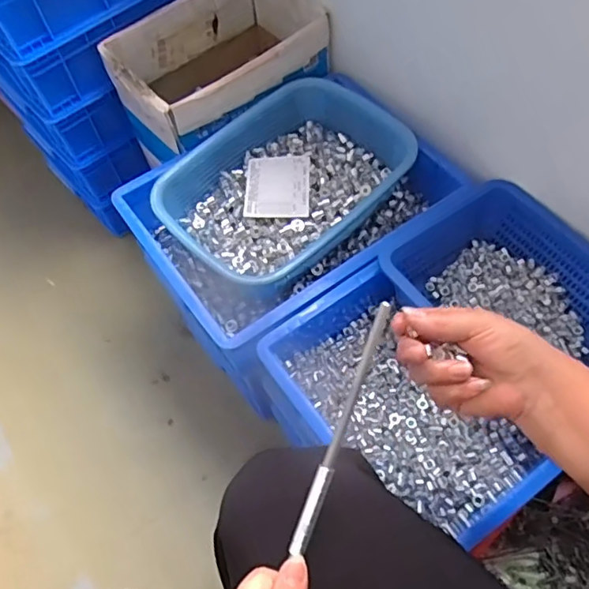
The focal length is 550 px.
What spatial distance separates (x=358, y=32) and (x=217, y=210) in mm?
347

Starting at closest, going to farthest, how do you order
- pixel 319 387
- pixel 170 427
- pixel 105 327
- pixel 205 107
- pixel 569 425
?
pixel 569 425, pixel 319 387, pixel 205 107, pixel 170 427, pixel 105 327

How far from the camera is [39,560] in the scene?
839mm

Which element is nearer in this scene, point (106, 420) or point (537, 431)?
point (537, 431)

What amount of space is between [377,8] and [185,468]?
2.485ft

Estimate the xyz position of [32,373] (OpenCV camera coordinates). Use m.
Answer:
(-0.462, 0.140, 0.973)

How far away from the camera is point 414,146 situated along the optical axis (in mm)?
768

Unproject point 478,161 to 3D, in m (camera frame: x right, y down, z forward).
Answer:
(0.276, -0.199, 0.824)

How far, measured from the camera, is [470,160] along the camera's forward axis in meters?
0.834

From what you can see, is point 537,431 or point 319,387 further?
point 319,387

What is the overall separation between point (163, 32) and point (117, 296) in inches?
18.82

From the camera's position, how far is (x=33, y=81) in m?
0.810

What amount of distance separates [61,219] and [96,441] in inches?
19.36

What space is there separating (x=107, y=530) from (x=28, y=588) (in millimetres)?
137

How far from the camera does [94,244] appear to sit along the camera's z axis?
1124 millimetres

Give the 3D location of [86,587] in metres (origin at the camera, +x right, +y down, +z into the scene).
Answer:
(-0.308, 0.434, 0.816)

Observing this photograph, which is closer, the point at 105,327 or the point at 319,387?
the point at 319,387

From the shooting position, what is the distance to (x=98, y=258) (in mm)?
1106

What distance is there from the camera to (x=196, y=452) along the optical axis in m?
0.906

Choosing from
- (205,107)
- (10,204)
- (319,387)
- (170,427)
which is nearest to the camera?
(319,387)

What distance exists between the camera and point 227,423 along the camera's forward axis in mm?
933

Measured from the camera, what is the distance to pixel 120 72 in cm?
78.3

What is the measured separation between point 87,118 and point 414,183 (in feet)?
1.772
